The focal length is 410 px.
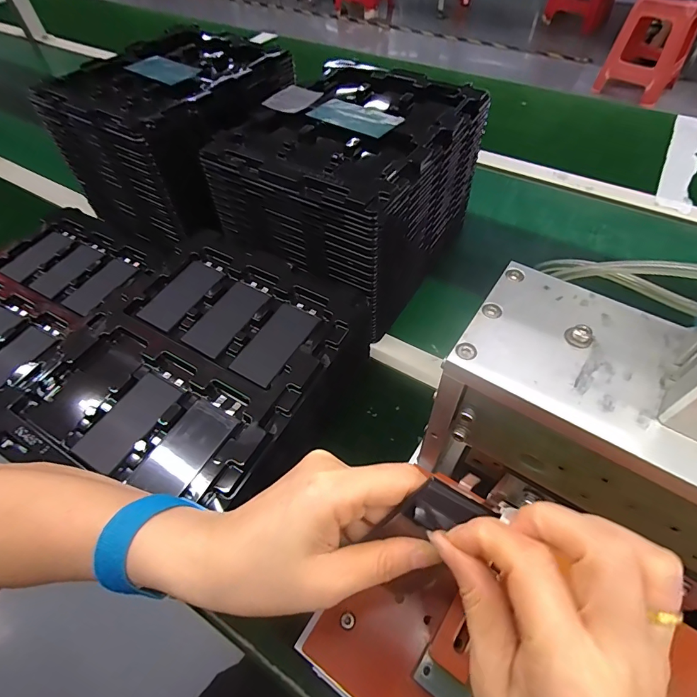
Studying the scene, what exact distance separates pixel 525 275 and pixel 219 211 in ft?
1.235

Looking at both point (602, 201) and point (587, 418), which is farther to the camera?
point (602, 201)

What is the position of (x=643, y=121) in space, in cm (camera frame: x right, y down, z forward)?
(54.1, -41.5, 75.4)

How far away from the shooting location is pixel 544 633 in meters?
0.137

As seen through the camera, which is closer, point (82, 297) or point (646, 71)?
point (82, 297)

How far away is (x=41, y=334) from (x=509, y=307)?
19.43 inches

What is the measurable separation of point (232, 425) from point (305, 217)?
0.698 feet

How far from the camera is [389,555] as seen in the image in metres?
0.196

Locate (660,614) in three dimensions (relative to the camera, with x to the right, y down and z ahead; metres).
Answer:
(0.106, 0.091, 0.140)

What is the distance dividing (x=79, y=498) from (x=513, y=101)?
96.0cm

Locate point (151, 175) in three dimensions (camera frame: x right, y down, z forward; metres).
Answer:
(-0.231, -0.203, 0.483)

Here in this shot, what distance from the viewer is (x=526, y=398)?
18.5cm

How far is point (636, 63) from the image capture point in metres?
2.131

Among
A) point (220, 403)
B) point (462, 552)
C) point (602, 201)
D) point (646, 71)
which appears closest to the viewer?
point (462, 552)

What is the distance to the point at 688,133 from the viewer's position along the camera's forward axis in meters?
0.737

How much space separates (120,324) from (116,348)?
2.3cm

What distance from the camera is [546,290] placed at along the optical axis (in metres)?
0.216

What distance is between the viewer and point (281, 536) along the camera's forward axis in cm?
18.9

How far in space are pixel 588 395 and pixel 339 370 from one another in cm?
23.9

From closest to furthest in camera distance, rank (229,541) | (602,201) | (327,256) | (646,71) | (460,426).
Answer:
(229,541) < (460,426) < (327,256) < (602,201) < (646,71)

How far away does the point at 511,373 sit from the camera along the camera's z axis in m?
0.189

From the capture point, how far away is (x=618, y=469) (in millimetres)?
185
